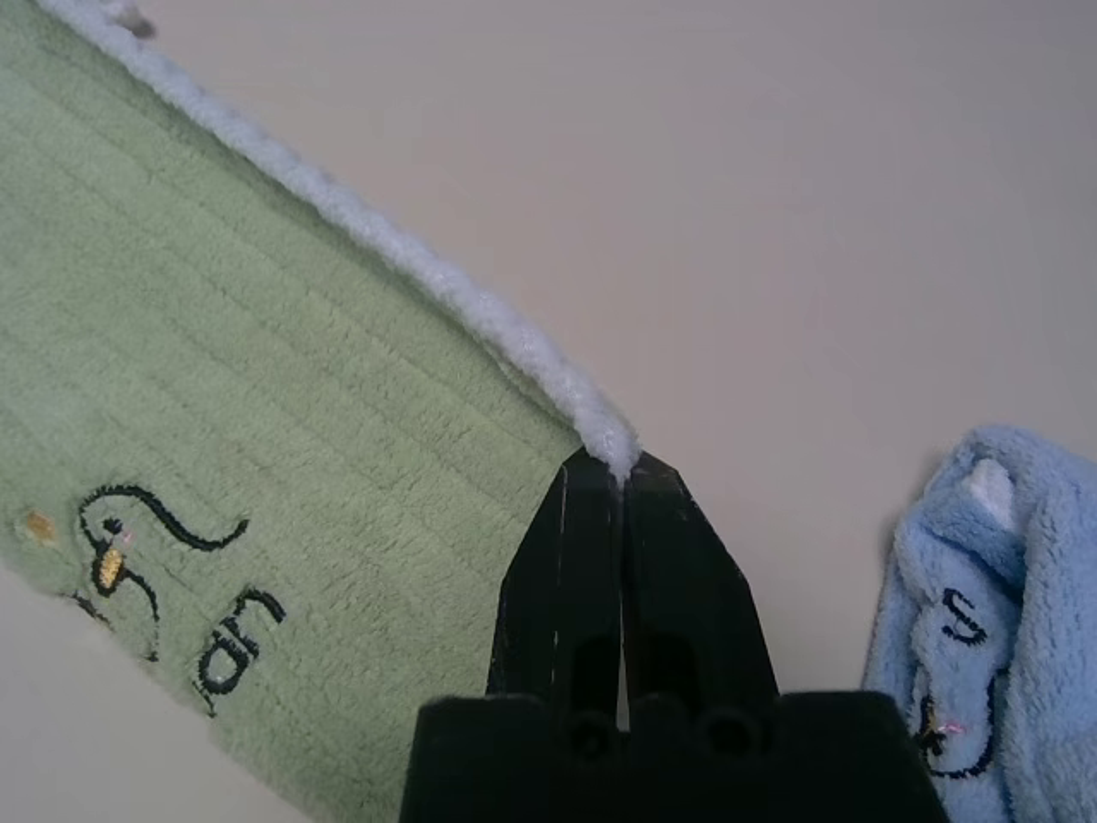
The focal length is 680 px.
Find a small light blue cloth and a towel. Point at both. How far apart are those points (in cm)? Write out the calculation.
Small light blue cloth: at (984, 643), depth ≈ 15.5 cm
Towel: at (287, 441), depth ≈ 15.4 cm
Offset across the image ≈ 16.8 cm
Depth offset = 15.5 − 15.4 = 0.1 cm
Distance = √(offset across the image² + depth offset²) = √(16.8² + 0.1²) = 16.8 cm
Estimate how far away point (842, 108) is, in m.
0.307
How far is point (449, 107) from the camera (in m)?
0.247
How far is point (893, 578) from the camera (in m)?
0.184
